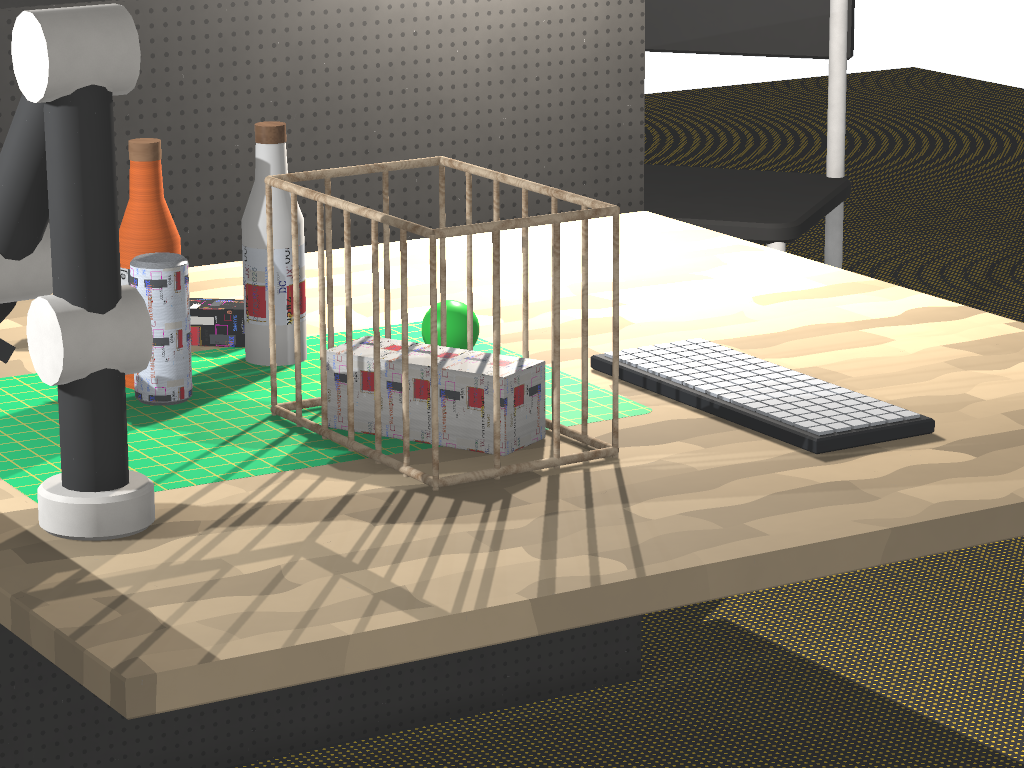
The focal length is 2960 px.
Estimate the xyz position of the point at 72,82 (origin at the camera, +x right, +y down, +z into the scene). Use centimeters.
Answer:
(-33.3, -22.8, 224.2)

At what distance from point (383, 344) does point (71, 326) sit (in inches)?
16.97

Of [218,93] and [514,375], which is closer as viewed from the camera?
[514,375]

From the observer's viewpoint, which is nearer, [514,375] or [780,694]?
[514,375]

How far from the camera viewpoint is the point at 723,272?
326.0 cm

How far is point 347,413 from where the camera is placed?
2627mm

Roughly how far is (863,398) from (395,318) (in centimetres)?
59.0

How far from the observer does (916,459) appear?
2.53 meters

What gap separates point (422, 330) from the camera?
287.4cm

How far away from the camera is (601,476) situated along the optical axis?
2488mm

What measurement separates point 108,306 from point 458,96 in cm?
121.7

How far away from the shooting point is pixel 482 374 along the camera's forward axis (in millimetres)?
2542

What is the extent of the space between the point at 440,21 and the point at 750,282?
0.51 m

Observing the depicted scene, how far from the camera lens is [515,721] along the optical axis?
11.908 ft

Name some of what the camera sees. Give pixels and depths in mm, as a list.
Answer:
- box (455, 395): 2561 mm
- bottle (256, 256): 2838 mm

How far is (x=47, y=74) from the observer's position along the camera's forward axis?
2228mm

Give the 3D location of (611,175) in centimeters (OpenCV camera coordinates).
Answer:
(12.1, -25.3, 359.2)

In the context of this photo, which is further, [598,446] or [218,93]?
[218,93]
